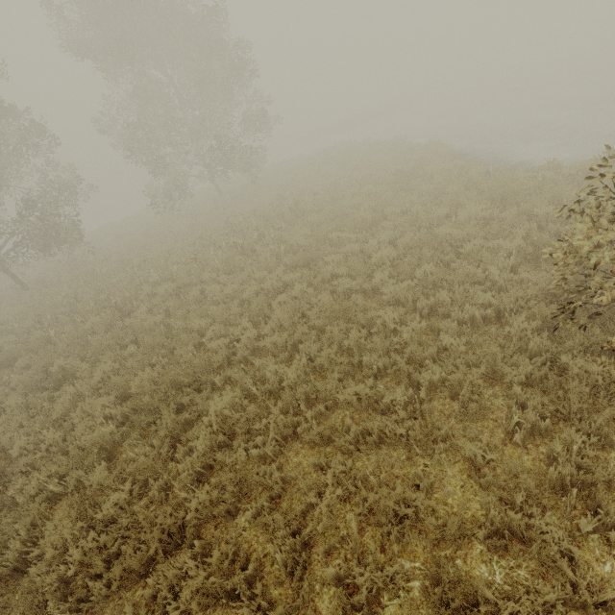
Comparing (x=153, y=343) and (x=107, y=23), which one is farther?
(x=107, y=23)

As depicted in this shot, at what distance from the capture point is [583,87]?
20.7 m

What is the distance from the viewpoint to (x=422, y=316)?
6.29 m

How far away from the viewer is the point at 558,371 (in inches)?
176

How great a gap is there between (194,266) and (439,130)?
22.0 metres

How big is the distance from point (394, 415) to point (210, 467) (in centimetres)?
303

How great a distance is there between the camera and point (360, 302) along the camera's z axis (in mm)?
6914

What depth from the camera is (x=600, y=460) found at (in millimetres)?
3398

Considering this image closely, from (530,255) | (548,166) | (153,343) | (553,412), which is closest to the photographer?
(553,412)

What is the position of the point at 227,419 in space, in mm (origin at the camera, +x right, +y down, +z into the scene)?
(-1354, 1889, 5188)

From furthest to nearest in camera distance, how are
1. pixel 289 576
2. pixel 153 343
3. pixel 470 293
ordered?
pixel 153 343
pixel 470 293
pixel 289 576

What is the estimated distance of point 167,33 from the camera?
58.0 ft

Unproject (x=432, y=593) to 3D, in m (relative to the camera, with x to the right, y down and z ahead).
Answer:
(1.22, 2.79, 3.00)

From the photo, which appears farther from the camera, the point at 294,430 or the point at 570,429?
the point at 294,430

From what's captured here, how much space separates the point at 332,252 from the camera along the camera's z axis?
9883 mm

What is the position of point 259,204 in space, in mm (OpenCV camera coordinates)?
(-2893, -6283, 18703)

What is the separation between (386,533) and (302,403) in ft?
7.13

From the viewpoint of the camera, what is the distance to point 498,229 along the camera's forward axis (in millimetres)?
7414

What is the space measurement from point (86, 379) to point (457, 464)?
8626 mm

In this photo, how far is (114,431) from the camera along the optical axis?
5.90 metres

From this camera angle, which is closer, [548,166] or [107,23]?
[548,166]
